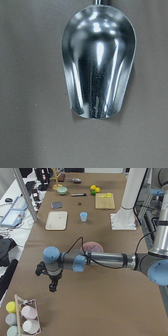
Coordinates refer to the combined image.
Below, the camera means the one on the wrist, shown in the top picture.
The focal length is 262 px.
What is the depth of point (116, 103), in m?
0.349
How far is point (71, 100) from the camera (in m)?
0.362
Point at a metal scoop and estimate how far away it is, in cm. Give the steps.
Pixel: (98, 59)
Edge pixels: (62, 52), (134, 52)
Size in the image = 134 - 62 = 72 px
Physical size ≈ 9.4 cm
Distance = focal length * physical size / size in the image = 262 * 9.4 / 72 = 34.2 cm
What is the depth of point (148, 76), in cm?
37.2
